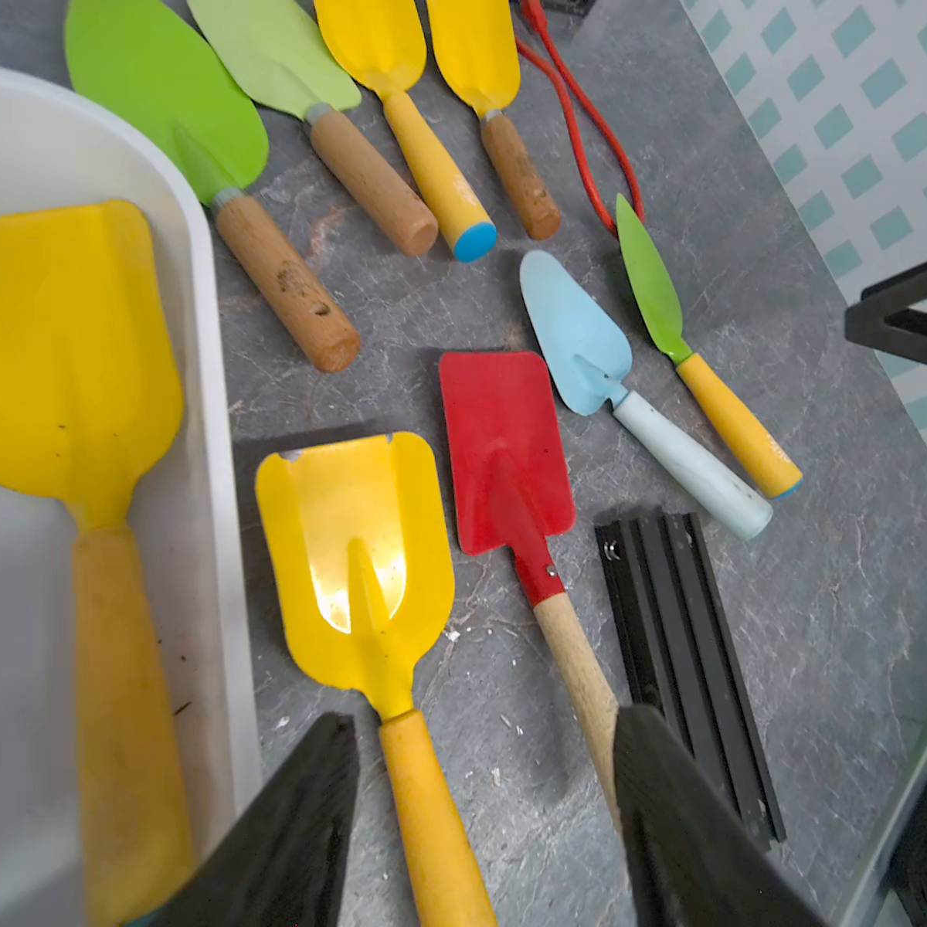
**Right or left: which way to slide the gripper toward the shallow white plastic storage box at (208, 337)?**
left

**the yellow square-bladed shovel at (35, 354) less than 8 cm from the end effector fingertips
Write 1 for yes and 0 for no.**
0

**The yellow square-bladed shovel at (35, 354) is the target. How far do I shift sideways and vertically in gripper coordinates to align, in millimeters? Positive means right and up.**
[-147, 37]

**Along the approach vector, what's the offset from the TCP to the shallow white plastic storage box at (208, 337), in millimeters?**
85

